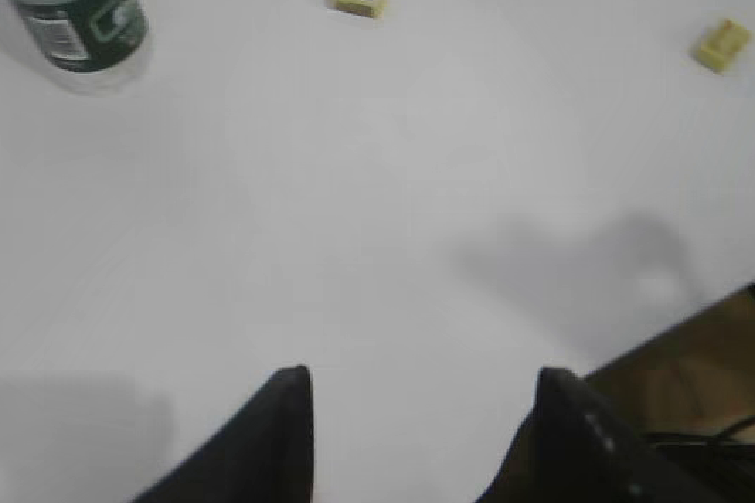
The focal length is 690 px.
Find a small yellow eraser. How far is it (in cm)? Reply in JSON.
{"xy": [723, 44], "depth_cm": 43.2}
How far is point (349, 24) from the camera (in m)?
0.439
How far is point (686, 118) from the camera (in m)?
0.420
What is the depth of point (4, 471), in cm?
32.2
